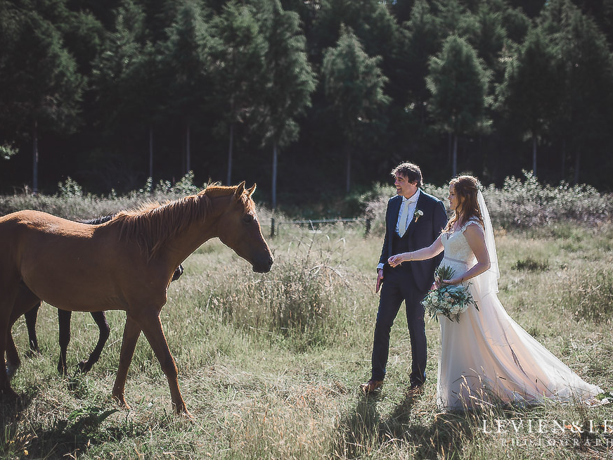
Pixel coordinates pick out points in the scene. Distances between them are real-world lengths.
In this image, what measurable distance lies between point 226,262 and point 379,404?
584 centimetres

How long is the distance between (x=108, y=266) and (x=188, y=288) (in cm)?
301

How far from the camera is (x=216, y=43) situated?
27831 millimetres

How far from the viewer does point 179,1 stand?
112 feet

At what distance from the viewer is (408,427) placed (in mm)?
3445

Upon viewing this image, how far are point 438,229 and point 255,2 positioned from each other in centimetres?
3389

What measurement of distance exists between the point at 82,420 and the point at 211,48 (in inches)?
1119

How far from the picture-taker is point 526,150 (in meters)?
33.7

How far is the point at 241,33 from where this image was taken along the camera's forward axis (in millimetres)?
26709

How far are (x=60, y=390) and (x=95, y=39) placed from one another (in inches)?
1373

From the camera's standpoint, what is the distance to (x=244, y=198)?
371cm

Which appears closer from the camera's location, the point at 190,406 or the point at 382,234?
the point at 190,406

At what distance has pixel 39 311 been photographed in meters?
6.31

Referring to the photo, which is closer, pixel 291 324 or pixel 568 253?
pixel 291 324

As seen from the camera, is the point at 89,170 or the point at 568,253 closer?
the point at 568,253

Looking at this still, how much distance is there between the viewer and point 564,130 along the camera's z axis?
3083 centimetres

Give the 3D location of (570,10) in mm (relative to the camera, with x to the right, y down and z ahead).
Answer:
(22212, -18478, 35563)

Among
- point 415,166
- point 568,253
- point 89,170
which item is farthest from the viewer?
point 89,170

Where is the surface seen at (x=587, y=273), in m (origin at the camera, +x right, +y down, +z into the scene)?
(4.88, 0.76, 7.33)

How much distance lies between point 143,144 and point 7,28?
10096 mm

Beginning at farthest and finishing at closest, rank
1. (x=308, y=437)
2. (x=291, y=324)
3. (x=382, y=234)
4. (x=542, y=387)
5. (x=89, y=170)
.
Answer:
(x=89, y=170), (x=382, y=234), (x=291, y=324), (x=542, y=387), (x=308, y=437)

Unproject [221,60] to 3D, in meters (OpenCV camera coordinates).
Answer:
(-5.51, -11.00, 28.15)

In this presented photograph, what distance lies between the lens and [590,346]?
15.6ft
